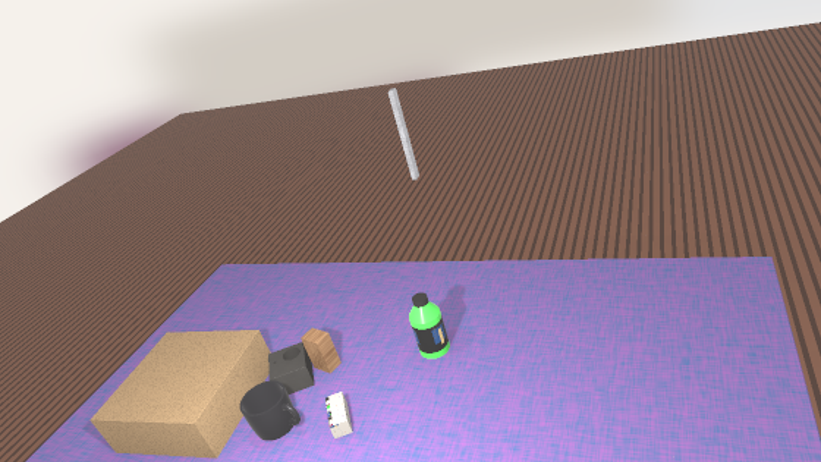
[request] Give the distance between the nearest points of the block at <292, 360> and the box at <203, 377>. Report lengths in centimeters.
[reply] 1.7 centimetres.
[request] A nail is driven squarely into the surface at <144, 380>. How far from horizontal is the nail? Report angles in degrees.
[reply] 90°.
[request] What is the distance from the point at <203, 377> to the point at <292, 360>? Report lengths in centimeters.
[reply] 16.8 centimetres.
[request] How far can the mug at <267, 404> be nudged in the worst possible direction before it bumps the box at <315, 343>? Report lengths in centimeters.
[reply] 10.0 centimetres.
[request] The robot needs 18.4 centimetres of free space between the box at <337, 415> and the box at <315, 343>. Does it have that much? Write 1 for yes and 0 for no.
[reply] 0
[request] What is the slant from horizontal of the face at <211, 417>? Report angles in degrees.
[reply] 90°.
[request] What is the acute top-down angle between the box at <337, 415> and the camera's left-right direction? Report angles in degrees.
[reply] 77°.
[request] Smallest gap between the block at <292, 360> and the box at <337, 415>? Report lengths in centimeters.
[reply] 8.6 centimetres.
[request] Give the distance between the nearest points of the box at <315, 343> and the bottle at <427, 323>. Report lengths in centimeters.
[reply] 16.7 centimetres.
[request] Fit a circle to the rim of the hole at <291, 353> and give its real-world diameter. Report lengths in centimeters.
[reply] 3.7 centimetres.
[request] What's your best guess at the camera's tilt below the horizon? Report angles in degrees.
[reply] 29°.
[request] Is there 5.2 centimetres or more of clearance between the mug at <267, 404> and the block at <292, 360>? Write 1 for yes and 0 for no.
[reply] 0
